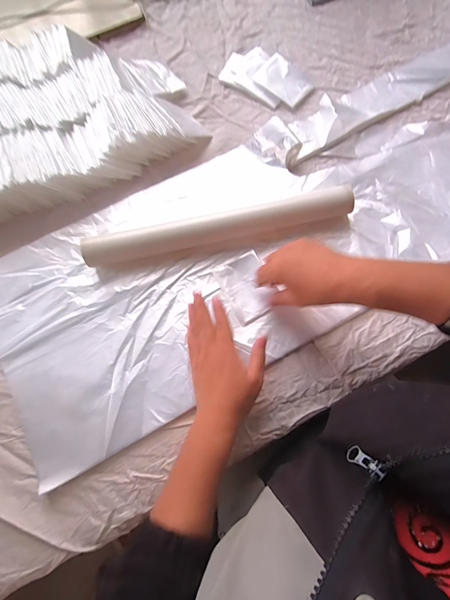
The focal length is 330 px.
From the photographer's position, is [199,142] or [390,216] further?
[199,142]

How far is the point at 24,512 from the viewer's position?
380mm

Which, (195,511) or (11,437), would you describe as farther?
(11,437)

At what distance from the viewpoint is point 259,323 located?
16.62 inches

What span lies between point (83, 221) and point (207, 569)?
43.6cm

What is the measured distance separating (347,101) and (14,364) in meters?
0.612

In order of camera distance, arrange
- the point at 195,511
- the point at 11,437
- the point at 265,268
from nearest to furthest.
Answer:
the point at 195,511 → the point at 265,268 → the point at 11,437

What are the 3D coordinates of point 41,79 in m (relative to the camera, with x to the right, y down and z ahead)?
(-0.270, -0.329, 0.514)

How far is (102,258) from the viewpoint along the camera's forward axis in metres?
0.440

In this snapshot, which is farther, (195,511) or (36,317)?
(36,317)

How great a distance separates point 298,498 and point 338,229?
1.118ft

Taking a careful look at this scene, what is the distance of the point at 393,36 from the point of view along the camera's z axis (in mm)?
547

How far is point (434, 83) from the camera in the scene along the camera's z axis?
0.498 m

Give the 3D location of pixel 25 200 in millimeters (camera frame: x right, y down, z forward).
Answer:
(-273, -137, 476)

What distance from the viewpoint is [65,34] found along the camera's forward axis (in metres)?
0.539

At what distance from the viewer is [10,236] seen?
1.633ft

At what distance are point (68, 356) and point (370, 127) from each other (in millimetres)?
555

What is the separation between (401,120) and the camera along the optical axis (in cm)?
49.9

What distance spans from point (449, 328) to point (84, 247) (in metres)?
0.425

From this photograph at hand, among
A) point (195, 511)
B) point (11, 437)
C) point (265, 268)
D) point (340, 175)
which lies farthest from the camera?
point (340, 175)

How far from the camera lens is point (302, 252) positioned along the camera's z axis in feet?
1.093

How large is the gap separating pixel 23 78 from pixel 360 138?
0.513 meters

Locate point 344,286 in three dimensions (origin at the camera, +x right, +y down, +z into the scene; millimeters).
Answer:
(118, -13, 311)
